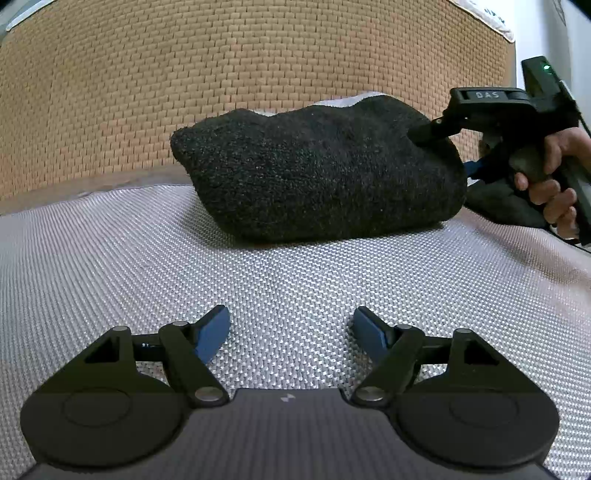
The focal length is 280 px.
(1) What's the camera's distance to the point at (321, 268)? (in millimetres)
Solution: 204 millimetres
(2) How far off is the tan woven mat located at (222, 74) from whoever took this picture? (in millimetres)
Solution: 350 millimetres
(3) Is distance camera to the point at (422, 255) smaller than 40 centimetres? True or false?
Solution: True
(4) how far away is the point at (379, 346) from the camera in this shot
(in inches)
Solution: 4 inches
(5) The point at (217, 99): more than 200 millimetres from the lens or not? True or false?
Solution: True
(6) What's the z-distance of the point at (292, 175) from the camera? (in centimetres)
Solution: 20 centimetres
